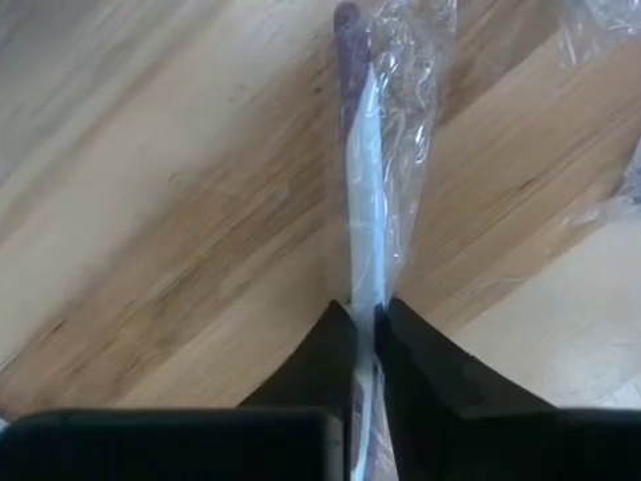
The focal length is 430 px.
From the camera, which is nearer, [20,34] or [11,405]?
[20,34]

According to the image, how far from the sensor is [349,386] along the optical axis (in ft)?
0.213

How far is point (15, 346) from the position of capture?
0.349ft

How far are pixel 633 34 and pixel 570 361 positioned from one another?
72 mm

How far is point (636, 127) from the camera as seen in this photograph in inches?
3.27

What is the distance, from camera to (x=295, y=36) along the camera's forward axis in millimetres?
80

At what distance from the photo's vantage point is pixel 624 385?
104 mm

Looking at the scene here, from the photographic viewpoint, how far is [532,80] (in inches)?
3.19

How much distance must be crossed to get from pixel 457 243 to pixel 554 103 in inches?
1.31

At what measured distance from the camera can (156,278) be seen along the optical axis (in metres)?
0.098

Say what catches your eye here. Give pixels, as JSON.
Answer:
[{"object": "clear-wrapped white-handled toothbrush", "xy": [362, 199]}]

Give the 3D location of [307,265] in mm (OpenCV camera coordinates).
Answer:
(-3, 5, 96)

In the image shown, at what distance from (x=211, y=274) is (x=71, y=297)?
0.034 m

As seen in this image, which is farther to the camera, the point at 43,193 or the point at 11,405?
the point at 11,405

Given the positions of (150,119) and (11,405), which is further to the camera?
(11,405)

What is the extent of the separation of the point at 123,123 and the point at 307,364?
59 mm

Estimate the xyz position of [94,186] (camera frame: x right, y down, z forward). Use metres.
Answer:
(-0.048, -0.011, 0.092)

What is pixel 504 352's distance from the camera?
0.102 m
